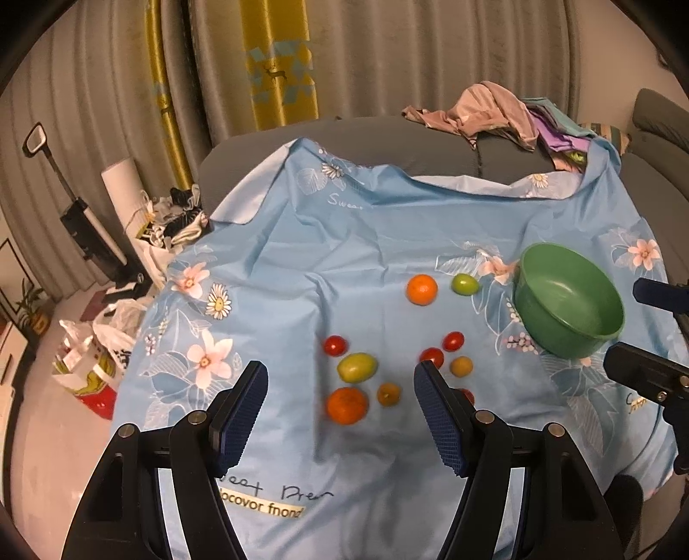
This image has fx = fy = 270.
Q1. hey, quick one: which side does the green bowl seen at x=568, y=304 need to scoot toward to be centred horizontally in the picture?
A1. Left.

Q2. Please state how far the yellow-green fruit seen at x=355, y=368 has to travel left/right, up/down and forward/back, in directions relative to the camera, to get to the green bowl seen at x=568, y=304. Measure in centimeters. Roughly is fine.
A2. 38 cm to the right, 7 cm up, 5 cm forward.

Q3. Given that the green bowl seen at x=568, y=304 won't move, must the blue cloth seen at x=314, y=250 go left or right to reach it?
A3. Right.

